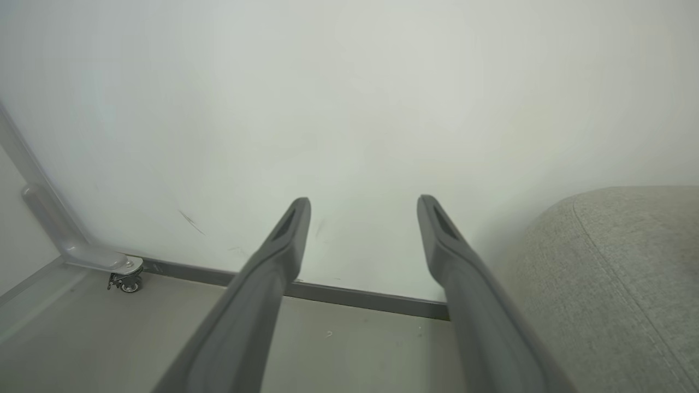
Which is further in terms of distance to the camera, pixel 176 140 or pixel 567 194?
pixel 176 140

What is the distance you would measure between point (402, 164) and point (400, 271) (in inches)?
7.82

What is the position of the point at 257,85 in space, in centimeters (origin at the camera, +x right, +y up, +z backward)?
(-11.5, 13.6, -33.9)

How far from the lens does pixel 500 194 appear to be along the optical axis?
1.122 ft

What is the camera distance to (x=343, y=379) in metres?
0.42

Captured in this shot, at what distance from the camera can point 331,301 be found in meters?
0.53

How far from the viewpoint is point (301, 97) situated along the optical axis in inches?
13.17

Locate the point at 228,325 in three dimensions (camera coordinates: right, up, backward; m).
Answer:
(-0.028, -0.030, -0.062)

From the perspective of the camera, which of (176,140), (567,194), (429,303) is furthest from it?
(429,303)

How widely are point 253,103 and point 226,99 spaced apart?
38mm

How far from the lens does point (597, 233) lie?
0.690 feet

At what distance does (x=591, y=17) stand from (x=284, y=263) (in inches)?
13.16

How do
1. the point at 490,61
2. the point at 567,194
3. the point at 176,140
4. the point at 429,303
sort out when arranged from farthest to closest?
the point at 429,303, the point at 176,140, the point at 567,194, the point at 490,61

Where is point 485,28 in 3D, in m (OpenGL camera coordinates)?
(0.130, 0.159, -0.258)

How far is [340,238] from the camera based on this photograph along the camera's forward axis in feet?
1.46

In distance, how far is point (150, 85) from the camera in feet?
1.22

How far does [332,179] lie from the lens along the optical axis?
15.24 inches

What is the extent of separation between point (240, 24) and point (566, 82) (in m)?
0.35

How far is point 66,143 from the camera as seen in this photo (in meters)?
0.47

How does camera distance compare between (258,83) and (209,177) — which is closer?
(258,83)

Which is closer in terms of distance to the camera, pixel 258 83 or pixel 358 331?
pixel 258 83

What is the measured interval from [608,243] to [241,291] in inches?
10.12

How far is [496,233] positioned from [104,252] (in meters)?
0.77
